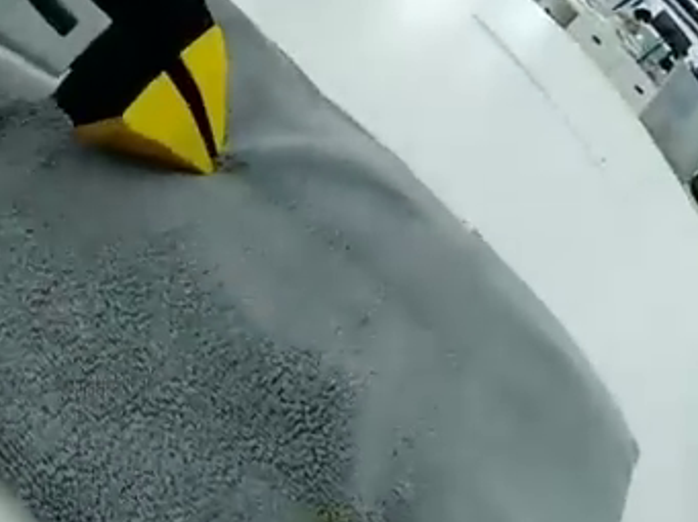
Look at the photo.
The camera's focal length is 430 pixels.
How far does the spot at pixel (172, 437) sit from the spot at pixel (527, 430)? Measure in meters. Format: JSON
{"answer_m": 0.132}
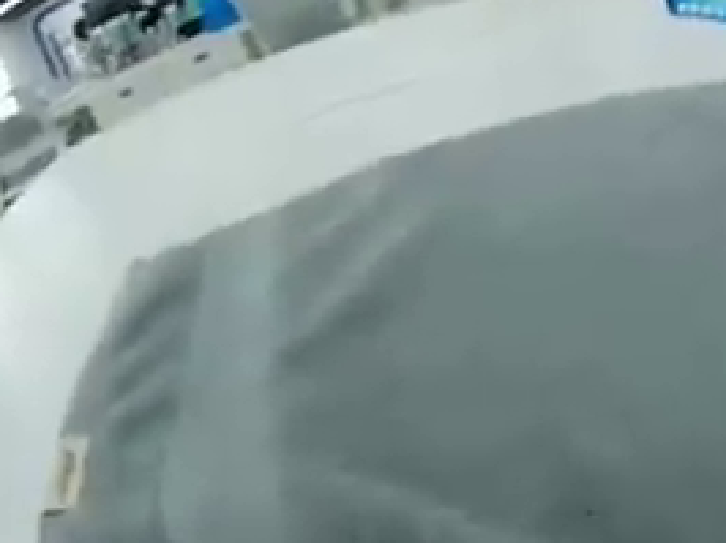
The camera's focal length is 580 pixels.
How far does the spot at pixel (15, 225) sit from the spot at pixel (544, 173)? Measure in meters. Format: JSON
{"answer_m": 0.680}
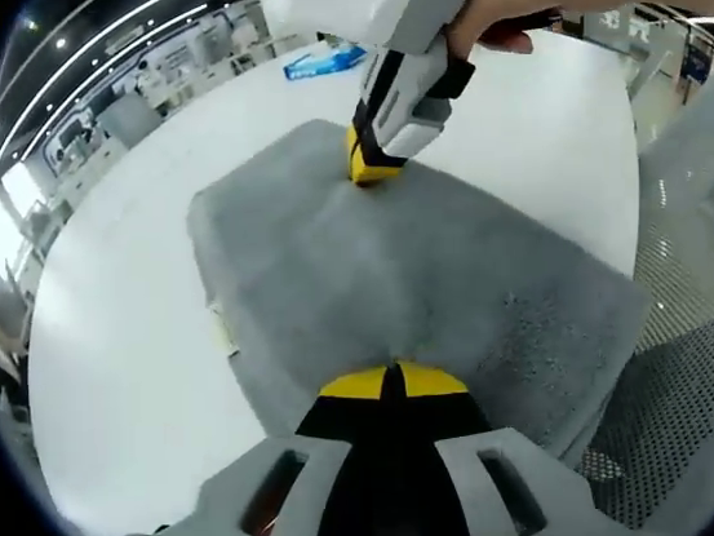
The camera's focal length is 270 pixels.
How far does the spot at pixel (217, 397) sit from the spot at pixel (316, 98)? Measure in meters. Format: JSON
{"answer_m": 0.409}
